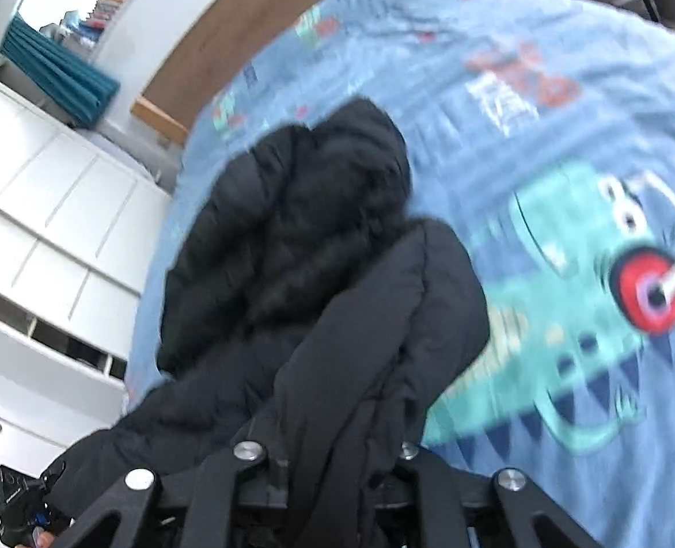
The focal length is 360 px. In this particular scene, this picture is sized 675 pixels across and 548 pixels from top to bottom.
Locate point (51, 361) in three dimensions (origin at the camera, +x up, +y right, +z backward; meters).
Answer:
(-0.315, -1.063, -0.964)

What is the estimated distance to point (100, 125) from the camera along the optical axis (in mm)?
1702

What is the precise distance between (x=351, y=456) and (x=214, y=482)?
3.7cm

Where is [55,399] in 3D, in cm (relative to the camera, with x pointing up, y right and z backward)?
(-57.1, -131.9, -117.7)

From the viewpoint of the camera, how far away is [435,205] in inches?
13.97

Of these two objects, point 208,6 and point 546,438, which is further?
point 208,6

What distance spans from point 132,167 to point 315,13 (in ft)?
4.54

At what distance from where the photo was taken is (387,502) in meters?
0.07

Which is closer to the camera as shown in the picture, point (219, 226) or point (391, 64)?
point (219, 226)

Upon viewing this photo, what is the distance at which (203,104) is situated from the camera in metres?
1.69

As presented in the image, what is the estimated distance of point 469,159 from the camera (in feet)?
1.15

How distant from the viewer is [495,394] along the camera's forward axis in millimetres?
226

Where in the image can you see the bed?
[590, 103]

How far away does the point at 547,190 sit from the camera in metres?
0.26

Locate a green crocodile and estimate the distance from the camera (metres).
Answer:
(590, 316), 0.200 metres

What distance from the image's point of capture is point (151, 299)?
3.342 ft

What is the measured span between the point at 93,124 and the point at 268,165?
1.97 meters

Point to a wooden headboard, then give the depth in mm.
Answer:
(245,17), 1367 mm

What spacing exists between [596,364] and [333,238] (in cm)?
28.0

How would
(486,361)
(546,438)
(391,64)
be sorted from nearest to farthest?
(546,438) < (486,361) < (391,64)
